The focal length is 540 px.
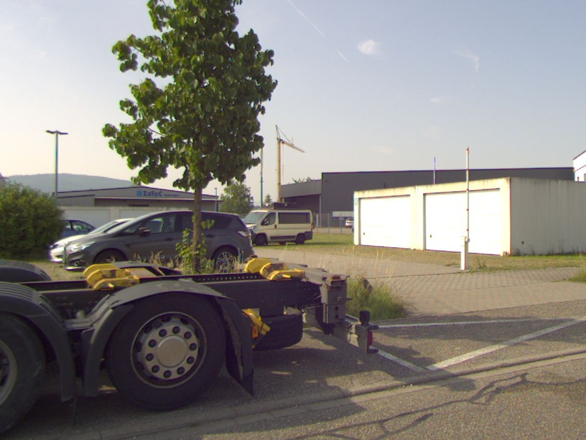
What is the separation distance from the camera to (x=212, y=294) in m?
4.62

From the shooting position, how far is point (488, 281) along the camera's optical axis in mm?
11849

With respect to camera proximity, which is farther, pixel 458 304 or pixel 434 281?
pixel 434 281

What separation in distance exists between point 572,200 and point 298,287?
67.4ft

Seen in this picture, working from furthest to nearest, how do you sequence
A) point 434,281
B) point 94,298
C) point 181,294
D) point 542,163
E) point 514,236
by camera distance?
point 542,163 > point 514,236 > point 434,281 > point 94,298 > point 181,294

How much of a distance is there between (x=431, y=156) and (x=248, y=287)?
47476mm

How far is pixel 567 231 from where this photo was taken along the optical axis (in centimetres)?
2209

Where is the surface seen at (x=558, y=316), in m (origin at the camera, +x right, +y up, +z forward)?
(4.14, -1.44, 8.02)

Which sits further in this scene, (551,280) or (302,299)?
(551,280)

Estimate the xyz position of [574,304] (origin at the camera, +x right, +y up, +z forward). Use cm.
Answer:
(497, -143, 906)

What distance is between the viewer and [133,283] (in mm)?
5169

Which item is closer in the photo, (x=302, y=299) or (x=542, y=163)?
(x=302, y=299)

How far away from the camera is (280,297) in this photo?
18.6ft

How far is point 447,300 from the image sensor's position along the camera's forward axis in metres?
9.40

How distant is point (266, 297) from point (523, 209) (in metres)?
18.2

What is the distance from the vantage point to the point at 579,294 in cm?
992

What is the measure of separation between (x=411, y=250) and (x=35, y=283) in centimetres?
1806

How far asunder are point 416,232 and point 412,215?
85cm

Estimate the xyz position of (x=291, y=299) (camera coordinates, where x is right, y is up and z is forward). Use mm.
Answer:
(8, -798, 5696)

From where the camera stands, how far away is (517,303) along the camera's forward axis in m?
9.22

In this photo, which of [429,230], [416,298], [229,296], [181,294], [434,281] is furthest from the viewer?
[429,230]

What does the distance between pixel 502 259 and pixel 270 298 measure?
511 inches

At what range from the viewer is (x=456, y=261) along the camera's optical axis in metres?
15.1
